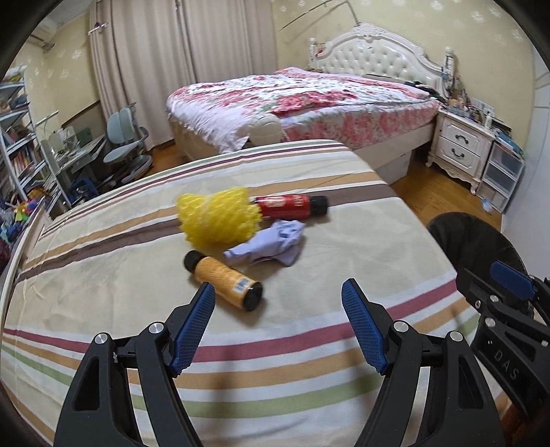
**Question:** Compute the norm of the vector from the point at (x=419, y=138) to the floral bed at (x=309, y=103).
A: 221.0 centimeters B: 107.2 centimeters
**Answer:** B: 107.2 centimeters

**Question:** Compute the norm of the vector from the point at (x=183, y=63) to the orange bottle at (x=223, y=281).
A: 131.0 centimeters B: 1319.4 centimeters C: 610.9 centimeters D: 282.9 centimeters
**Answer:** D: 282.9 centimeters

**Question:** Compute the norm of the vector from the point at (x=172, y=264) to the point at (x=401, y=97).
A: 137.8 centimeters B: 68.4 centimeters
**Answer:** A: 137.8 centimeters

